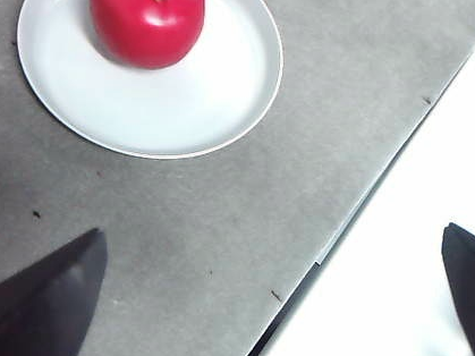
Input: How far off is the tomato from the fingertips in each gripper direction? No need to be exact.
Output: left by 3 in, up by 1 in and forward by 9 in
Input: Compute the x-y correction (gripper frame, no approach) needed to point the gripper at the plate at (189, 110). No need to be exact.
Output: left by 3 in and down by 2 in
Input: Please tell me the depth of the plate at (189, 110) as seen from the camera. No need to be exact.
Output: ~15 in
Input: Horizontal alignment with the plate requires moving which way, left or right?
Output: left
